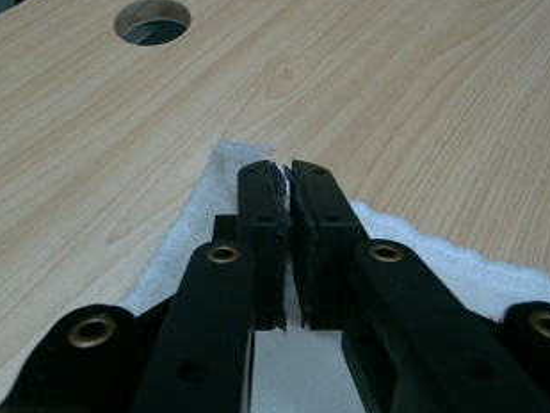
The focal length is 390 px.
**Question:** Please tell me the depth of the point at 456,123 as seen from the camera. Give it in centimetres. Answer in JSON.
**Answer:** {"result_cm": 21.5}

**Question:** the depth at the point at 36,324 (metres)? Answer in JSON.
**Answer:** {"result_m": 0.150}

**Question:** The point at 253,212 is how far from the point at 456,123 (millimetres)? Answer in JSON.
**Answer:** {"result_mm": 169}

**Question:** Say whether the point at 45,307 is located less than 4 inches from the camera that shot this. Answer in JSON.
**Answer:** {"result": false}

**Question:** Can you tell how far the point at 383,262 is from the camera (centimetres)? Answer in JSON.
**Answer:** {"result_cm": 7.6}

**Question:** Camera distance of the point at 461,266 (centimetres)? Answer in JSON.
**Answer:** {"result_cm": 17.3}

